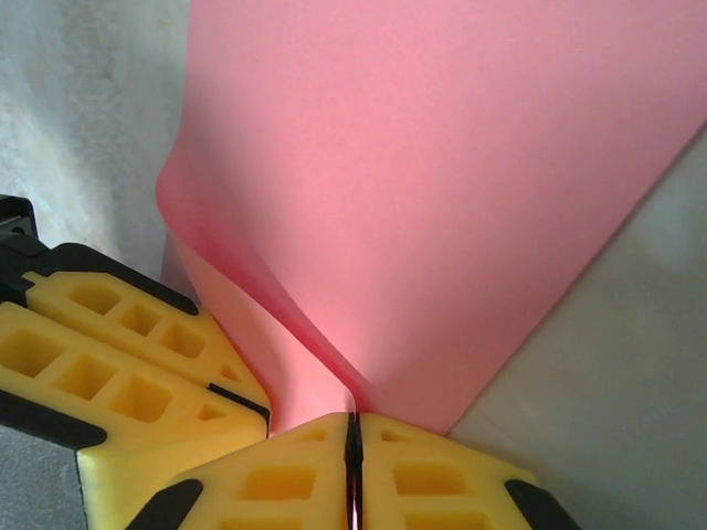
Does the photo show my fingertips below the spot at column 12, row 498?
no
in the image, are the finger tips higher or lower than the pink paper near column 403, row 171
lower
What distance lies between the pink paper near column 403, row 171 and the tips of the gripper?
5.6 centimeters
